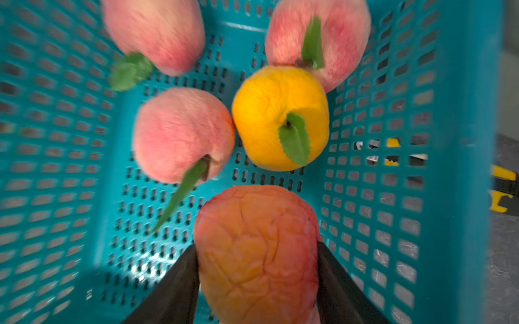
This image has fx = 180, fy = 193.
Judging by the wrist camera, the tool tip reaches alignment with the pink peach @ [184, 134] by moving up.
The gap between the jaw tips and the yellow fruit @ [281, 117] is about 8.1 cm.
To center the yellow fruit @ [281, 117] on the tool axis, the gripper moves 1.6 cm to the right and 5.5 cm up.
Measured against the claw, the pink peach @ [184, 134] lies left.
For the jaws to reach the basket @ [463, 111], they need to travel 9.4 cm to the right, 6.8 cm up and 2.1 cm forward.
